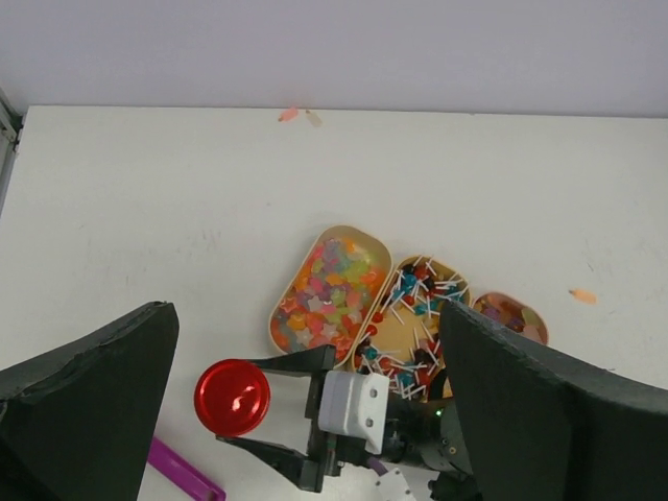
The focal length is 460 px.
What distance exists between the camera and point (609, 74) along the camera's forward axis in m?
0.731

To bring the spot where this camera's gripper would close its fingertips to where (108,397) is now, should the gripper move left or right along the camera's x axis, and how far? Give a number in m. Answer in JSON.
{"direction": "left", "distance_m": 0.040}

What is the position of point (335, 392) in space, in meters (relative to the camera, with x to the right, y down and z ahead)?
(0.001, 0.099, 0.315)

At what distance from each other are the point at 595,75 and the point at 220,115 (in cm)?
59.2

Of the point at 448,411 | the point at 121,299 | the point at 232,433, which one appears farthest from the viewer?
the point at 121,299

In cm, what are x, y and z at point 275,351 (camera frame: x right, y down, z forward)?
(-7.2, 12.1, 54.0)

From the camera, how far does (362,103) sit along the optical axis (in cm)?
73.3

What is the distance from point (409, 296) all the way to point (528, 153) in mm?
351

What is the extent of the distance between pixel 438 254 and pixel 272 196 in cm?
24.6

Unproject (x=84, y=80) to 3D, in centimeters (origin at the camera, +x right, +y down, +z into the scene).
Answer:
(-35.9, -24.3, 62.8)

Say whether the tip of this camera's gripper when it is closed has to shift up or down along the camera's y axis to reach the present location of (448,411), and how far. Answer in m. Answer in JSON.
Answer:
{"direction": "down", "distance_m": 0.096}

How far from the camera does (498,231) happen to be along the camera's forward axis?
673 mm

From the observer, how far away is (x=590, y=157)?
767 millimetres

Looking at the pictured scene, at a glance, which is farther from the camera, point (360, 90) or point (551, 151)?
point (551, 151)

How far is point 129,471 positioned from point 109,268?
0.505m

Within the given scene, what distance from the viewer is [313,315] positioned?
21.17 inches

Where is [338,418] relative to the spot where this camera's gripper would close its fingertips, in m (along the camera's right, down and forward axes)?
(0.012, 0.093, 0.157)

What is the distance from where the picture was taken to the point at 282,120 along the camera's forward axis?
27.90 inches

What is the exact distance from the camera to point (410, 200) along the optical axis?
2.214 feet

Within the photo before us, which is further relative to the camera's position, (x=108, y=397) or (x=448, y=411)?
(x=448, y=411)

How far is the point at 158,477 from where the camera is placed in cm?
46.0

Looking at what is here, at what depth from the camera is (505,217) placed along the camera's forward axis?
0.687 m

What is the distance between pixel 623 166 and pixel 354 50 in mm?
489

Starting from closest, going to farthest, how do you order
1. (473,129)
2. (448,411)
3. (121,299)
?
(448,411), (121,299), (473,129)

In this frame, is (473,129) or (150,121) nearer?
(150,121)

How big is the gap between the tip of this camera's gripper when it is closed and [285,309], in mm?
391

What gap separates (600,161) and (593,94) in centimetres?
11.2
